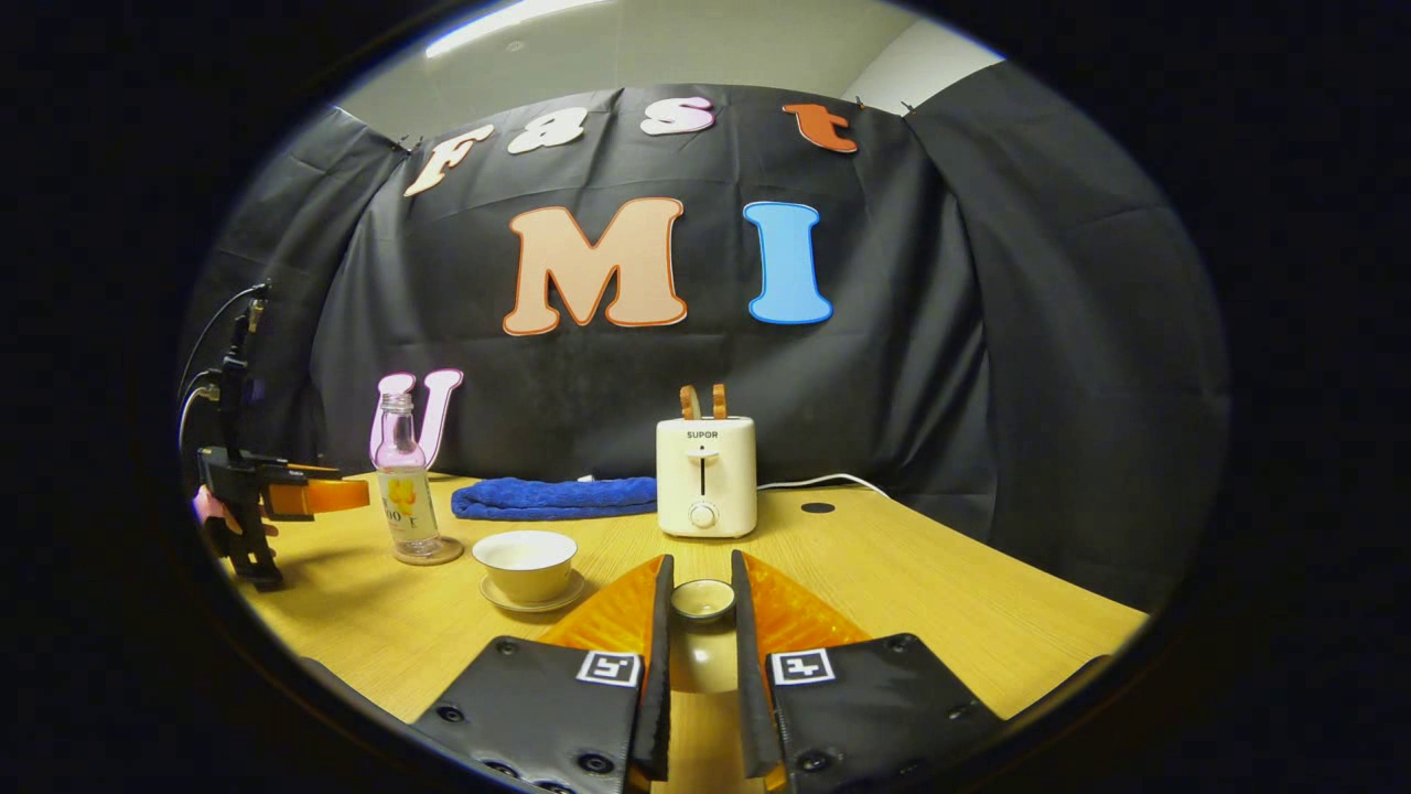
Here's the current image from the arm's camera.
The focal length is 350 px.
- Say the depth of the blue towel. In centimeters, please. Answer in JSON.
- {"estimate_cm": 48}
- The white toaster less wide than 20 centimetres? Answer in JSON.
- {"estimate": true}
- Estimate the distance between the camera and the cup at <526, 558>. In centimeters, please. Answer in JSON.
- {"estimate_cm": 25}
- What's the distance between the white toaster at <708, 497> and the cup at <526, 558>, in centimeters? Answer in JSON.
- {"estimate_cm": 23}
